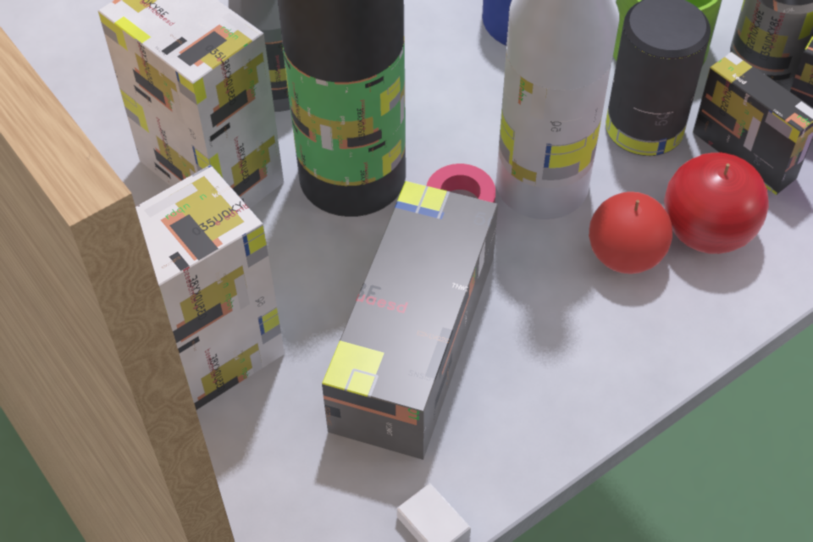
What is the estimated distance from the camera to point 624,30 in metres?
0.967

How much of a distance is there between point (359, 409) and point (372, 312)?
0.068 meters

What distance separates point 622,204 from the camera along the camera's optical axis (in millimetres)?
948

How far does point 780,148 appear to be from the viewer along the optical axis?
987 millimetres

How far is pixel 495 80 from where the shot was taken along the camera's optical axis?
1098 millimetres

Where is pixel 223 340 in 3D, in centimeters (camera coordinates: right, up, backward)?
(-12.6, -4.8, -87.3)

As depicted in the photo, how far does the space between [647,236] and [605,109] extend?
0.589ft

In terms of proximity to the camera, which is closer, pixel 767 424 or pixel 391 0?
pixel 391 0

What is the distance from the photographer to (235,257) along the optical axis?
81.5cm

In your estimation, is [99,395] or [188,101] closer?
[99,395]

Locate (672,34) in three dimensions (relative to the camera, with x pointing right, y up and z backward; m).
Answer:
(0.201, 0.179, -0.958)

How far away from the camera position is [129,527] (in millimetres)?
825

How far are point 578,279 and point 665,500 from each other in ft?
3.211

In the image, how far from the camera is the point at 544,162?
95.4cm

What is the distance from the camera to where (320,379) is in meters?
0.929

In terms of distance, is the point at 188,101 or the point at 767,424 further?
the point at 767,424

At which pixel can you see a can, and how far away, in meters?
[656, 75], 0.967 meters

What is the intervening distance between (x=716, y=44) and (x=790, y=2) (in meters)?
0.111
